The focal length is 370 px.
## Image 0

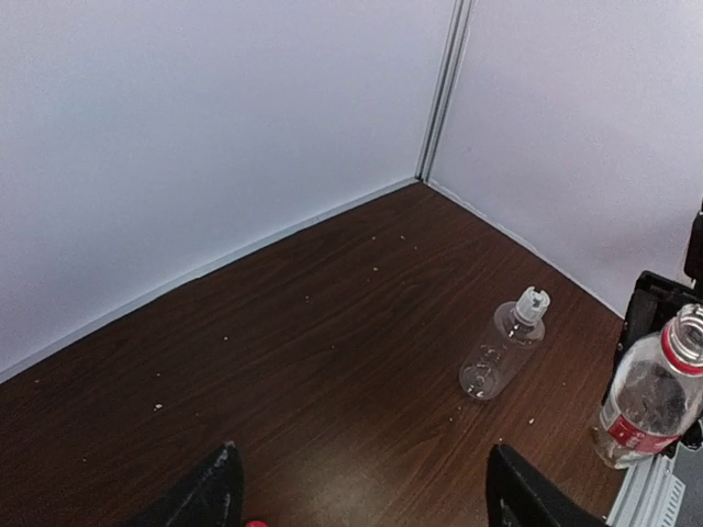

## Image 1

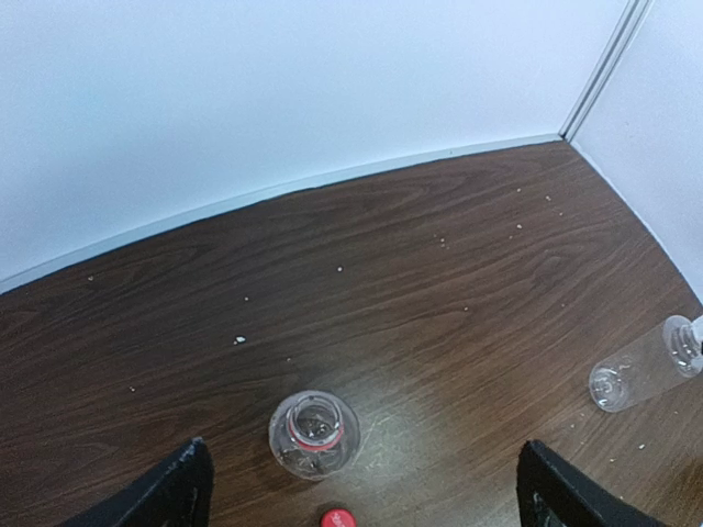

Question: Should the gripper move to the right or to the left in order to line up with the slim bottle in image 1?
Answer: Right

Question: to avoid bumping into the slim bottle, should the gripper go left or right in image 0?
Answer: Left

